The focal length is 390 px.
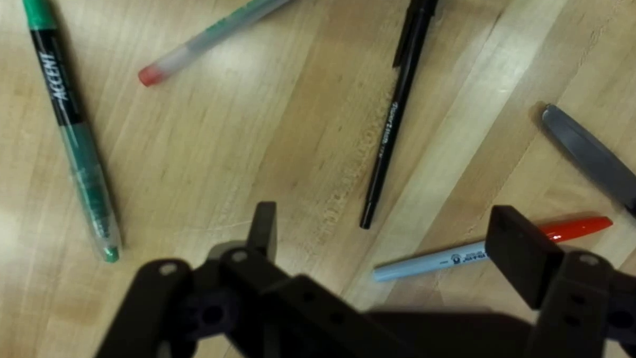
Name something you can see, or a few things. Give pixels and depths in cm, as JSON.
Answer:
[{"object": "green highlighter", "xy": [79, 149], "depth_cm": 18.2}, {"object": "black pen", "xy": [397, 112], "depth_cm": 19.6}]

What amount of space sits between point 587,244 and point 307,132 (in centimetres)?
19.0

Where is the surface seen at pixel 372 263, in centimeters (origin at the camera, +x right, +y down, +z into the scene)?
(3.3, 5.2, 23.6)

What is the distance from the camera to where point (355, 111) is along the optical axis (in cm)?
20.0

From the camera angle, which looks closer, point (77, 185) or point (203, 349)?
point (77, 185)

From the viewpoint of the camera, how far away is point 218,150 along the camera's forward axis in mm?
201

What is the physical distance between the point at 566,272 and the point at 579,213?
6.14 inches

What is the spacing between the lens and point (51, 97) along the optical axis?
0.17m

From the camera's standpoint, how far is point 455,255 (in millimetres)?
228

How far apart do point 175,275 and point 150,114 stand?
0.12 meters

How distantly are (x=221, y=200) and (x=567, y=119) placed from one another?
0.19 metres

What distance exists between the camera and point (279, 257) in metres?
0.23

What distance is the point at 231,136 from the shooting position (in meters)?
0.20

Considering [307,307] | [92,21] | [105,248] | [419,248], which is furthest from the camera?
[419,248]

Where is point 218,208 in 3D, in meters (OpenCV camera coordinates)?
(-0.055, 0.016, 0.213)

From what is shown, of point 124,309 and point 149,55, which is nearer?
point 124,309

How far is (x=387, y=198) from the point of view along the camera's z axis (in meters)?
0.22

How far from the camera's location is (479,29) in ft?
0.63
